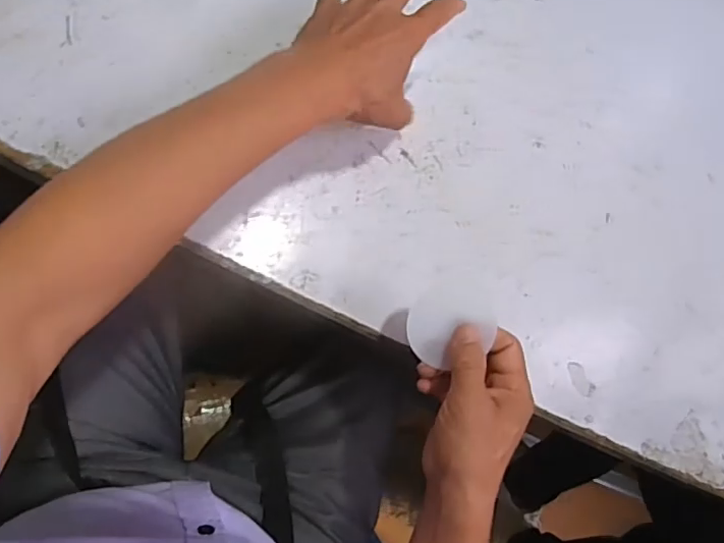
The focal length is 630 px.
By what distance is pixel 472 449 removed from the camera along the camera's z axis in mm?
373

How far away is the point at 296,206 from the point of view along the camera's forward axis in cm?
44.5

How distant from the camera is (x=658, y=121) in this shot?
1.838 feet

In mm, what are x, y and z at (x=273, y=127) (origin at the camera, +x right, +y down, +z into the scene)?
(-47, -78, 330)

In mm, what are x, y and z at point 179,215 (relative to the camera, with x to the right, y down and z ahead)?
(-93, -28, 308)

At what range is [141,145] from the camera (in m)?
0.289

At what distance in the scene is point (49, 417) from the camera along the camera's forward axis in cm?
46.5

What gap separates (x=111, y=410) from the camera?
0.509m

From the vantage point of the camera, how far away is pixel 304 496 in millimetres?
534

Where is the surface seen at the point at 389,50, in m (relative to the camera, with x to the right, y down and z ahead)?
(0.017, -0.134, 0.362)

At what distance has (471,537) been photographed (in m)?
0.376

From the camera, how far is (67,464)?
1.457ft
